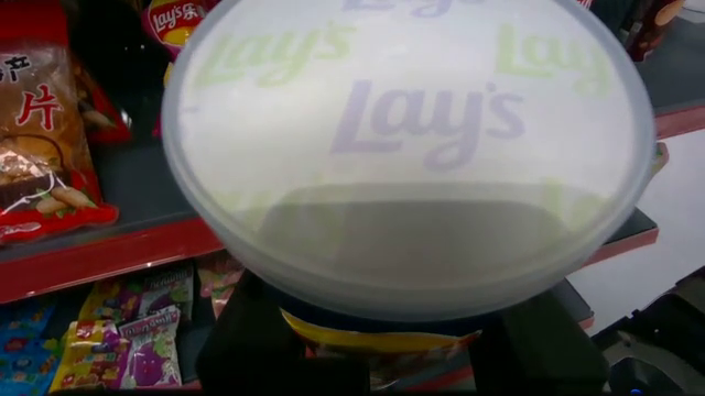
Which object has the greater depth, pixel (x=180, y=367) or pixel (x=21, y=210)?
pixel (x=180, y=367)
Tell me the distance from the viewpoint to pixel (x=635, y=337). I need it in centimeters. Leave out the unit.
40.2
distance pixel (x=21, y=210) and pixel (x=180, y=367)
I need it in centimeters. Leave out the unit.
43.1
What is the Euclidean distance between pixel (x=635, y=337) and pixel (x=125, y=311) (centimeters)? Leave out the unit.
83.1
